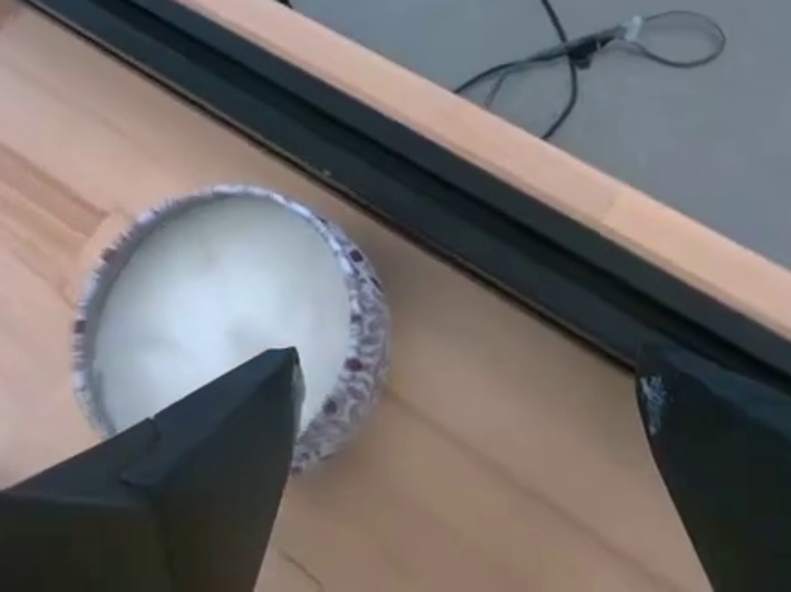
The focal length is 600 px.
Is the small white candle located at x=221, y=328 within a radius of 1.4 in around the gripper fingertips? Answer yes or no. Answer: no
